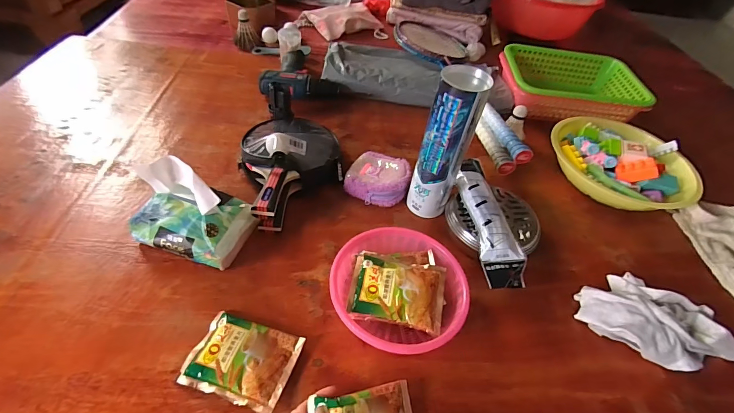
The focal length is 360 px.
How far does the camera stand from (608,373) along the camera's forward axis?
0.455m

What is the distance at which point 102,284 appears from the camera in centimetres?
46.1

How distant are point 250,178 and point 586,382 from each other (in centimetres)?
55.6

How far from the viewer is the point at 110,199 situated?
566 millimetres

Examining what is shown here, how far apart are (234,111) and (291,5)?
0.575 m

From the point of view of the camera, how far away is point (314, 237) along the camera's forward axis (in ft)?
1.799

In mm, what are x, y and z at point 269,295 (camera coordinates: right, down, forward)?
(-128, 116, 472)

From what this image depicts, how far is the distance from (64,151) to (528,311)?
0.772 m

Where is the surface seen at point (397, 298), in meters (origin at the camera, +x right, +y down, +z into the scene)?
(0.037, 0.110, 0.433)

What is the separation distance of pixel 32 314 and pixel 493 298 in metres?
0.570

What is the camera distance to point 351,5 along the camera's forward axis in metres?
1.116

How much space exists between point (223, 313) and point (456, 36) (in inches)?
39.91

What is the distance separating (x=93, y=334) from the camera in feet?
1.362

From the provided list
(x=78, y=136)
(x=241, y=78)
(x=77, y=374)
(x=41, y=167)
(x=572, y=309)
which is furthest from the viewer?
(x=241, y=78)

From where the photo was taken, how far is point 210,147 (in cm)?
66.4

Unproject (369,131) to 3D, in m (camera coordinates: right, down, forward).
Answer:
(0.006, -0.155, 0.750)

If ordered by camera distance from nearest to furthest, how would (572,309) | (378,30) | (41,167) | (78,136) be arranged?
(572,309), (41,167), (78,136), (378,30)

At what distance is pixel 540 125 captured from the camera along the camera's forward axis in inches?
32.68

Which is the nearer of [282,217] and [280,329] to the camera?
[280,329]

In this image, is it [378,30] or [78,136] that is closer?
[78,136]

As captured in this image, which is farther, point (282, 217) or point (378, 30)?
point (378, 30)

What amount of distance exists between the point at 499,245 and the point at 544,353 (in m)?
0.145

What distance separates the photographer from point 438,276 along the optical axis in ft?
1.502
